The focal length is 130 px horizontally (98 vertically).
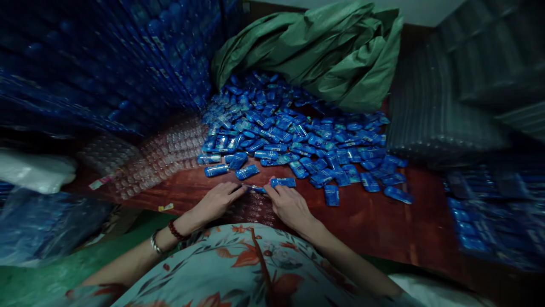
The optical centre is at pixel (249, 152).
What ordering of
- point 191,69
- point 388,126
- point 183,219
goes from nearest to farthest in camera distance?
1. point 183,219
2. point 191,69
3. point 388,126

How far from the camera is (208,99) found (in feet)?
1.491

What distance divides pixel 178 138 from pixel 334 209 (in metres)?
0.525

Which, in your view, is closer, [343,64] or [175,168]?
[343,64]

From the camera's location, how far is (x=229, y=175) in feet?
1.339

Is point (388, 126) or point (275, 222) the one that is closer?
point (275, 222)

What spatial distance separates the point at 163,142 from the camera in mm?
432

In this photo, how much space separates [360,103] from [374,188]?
316mm

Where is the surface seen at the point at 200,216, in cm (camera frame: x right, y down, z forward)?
(-9.8, 16.8, 26.6)

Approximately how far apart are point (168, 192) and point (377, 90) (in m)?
0.635

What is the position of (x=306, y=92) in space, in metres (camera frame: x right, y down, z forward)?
(0.205, -0.290, 0.488)

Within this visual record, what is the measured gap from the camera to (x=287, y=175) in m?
0.406

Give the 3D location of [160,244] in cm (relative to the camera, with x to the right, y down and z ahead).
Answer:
(-16.1, 21.9, 24.2)

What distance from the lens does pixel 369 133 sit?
1.417 feet

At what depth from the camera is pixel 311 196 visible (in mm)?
381

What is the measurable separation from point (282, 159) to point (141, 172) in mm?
411

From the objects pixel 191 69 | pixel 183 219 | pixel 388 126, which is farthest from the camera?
pixel 388 126

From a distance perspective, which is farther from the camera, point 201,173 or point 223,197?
point 201,173

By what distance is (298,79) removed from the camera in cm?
39.1

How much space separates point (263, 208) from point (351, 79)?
49.1cm

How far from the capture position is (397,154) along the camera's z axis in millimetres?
432

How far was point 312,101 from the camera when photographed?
485 mm

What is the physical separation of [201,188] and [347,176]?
1.394 feet
